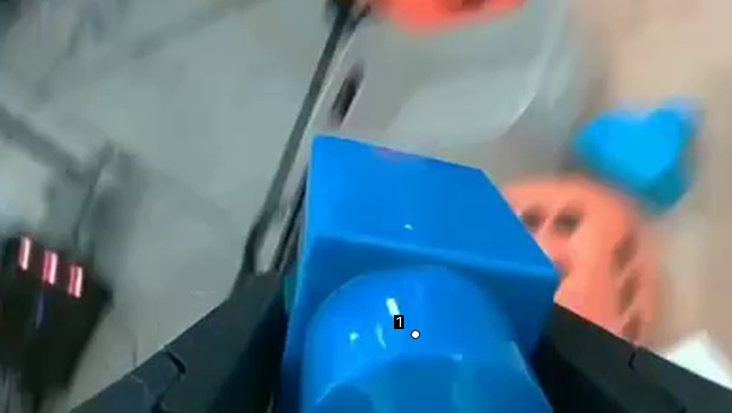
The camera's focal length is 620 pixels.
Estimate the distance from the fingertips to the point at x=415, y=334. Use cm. around 5 centimetres
